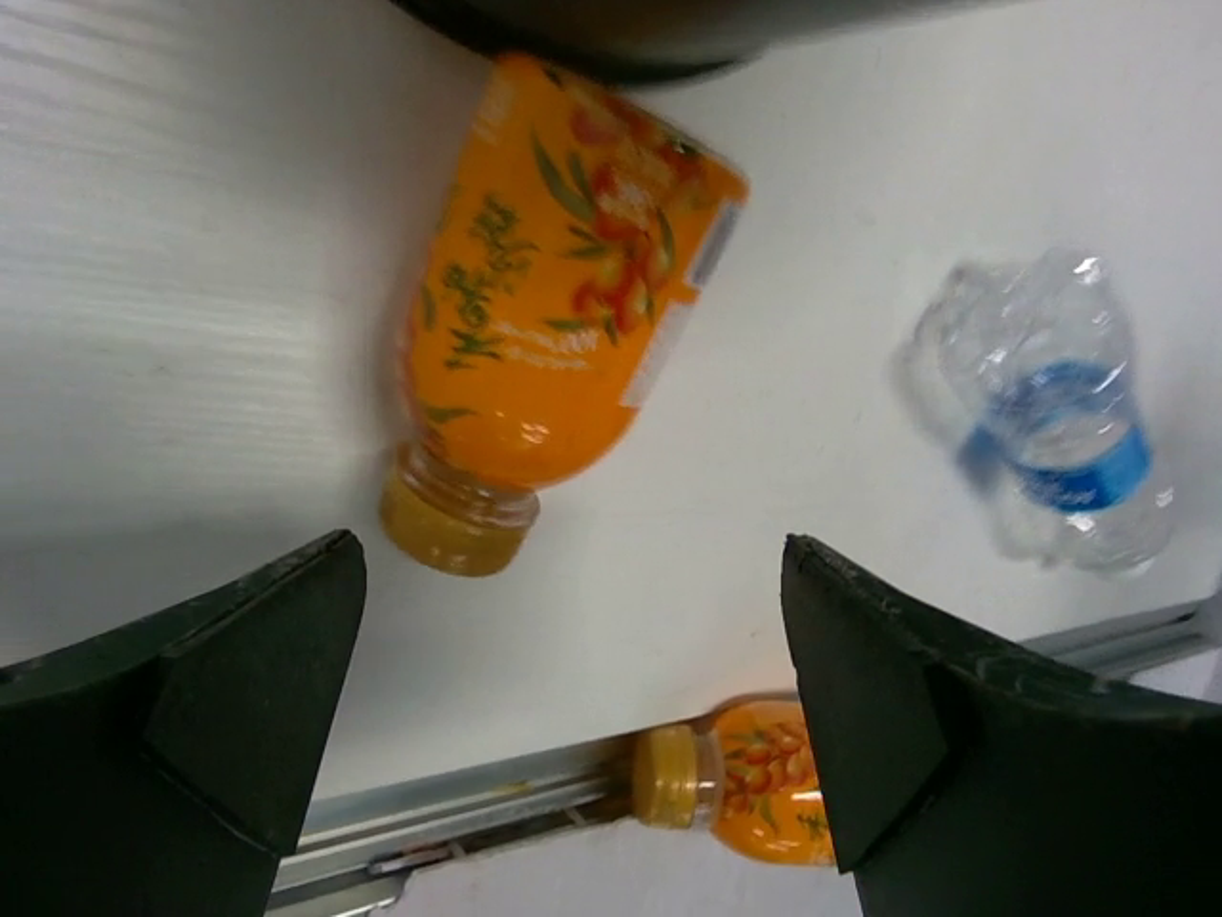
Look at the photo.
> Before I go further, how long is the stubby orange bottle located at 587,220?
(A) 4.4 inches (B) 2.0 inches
A
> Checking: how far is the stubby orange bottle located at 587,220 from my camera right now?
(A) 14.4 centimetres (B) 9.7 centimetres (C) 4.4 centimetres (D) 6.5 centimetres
A
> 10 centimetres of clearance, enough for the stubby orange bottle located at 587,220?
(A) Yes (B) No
A
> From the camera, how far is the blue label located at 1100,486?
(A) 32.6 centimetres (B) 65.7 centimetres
A
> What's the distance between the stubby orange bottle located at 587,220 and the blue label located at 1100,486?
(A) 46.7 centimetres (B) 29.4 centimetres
B
